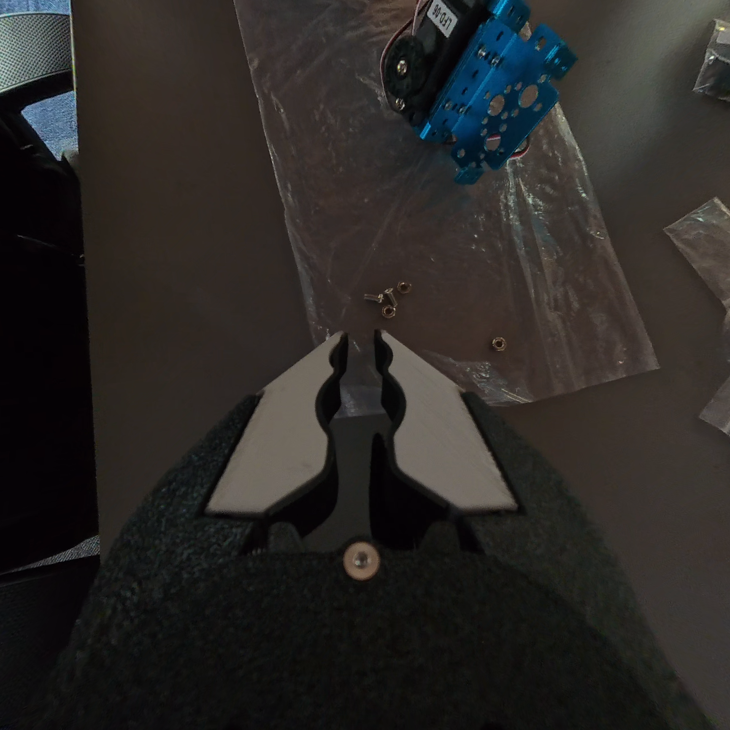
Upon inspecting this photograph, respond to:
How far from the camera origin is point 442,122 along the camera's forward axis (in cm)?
16.0

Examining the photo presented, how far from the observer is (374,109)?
0.182 metres

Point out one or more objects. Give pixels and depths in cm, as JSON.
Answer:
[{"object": "lone nut", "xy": [498, 343], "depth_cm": 16.3}]

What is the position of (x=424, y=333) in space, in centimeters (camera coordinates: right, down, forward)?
(3.2, -1.7, 16.3)

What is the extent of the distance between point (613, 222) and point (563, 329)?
7.2 cm

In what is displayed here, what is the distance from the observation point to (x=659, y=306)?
167 millimetres

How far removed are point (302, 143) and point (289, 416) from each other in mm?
172

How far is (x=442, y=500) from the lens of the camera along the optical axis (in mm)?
65

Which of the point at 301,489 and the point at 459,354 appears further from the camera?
the point at 459,354

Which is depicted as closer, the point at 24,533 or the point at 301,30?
the point at 301,30

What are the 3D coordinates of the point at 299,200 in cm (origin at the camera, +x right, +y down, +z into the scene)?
(-3.7, -9.3, 17.4)

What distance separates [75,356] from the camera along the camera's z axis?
0.222m

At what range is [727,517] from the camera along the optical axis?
0.497 feet

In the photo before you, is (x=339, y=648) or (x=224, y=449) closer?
(x=339, y=648)

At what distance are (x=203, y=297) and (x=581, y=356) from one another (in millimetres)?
205

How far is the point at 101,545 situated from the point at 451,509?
0.175m

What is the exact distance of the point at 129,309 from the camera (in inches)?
6.43

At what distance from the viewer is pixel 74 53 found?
185mm
